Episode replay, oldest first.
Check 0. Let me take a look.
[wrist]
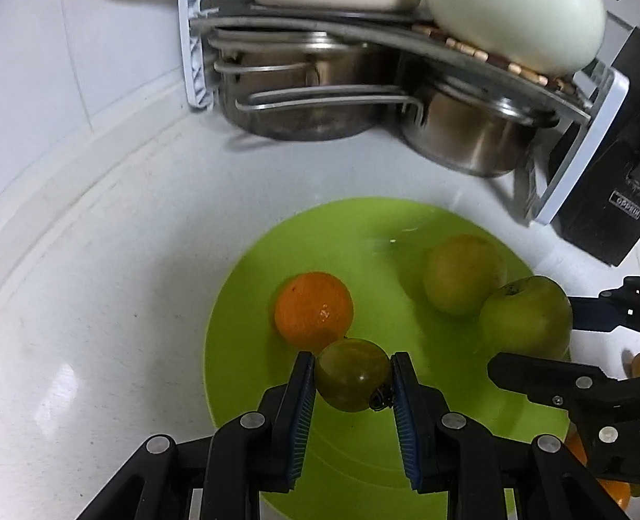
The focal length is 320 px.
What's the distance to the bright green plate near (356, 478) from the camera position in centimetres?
12.4

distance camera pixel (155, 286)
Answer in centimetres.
19.7

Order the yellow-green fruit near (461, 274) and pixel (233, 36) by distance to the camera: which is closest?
yellow-green fruit near (461, 274)

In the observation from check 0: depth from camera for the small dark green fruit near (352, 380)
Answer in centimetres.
10.2

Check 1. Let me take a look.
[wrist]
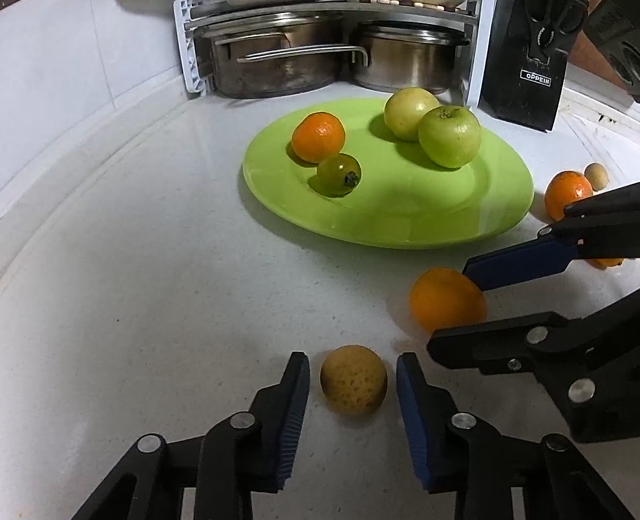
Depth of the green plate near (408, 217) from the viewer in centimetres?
18.2

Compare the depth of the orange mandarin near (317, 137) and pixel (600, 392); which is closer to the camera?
pixel (600, 392)

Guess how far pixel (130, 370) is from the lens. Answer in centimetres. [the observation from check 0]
16.0

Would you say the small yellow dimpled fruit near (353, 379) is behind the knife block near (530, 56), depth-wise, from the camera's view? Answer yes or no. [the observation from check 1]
No.

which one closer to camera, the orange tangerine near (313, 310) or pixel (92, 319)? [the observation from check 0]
orange tangerine near (313, 310)

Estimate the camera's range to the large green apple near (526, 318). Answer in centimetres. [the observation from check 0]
11.9

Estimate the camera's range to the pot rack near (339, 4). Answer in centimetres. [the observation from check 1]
27.3

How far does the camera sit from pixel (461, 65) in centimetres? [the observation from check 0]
18.0

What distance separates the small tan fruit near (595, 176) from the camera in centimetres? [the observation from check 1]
21.6

